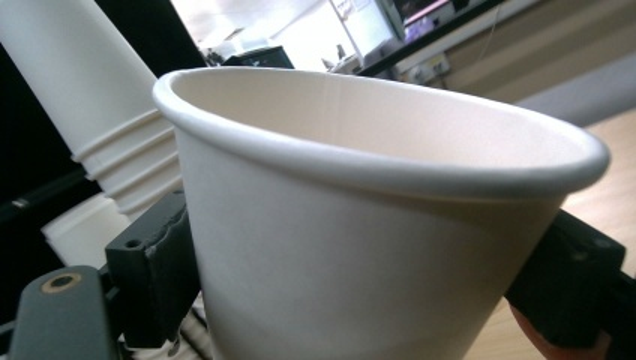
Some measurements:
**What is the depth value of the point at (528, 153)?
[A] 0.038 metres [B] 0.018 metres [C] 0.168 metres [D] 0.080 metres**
[D]

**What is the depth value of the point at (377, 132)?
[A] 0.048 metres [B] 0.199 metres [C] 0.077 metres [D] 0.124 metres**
[D]

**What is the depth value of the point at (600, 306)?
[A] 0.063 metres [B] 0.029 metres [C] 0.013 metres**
[A]

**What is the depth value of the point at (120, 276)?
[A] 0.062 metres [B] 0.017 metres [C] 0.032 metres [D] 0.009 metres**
[A]

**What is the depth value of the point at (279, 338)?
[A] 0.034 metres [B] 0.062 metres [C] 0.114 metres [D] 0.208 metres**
[B]

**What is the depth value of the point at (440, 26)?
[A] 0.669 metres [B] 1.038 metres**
[B]

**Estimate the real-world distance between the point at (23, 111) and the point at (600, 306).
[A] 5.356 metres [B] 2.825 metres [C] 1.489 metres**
[C]

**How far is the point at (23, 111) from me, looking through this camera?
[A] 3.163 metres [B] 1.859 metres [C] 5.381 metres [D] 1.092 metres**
[D]

